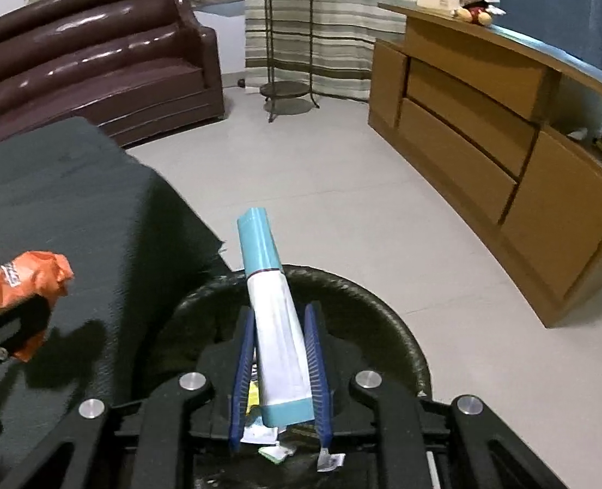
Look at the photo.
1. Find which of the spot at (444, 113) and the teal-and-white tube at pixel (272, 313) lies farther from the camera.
spot at (444, 113)
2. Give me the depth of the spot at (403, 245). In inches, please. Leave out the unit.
41.1
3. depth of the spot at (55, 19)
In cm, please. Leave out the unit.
123.6
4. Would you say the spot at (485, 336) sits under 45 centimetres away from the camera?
no
